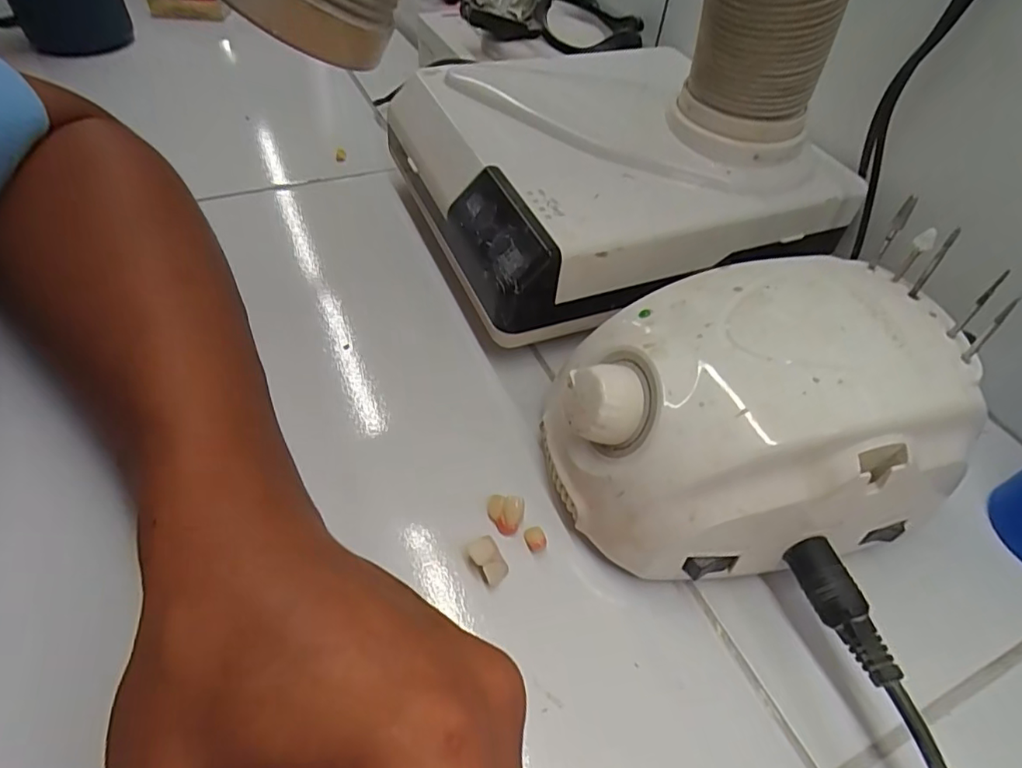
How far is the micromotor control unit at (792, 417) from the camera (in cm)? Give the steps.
Endpoints: (542, 414), (987, 412)
Real size ≈ 16.7 cm
Size in the image = √((987 − 542)² + (414 − 412)²) = 445 px
Focal length ≈ 560 px
Distance = focal length × real size / size in the image = 560 × 16.7 / 445 = 21.0 cm
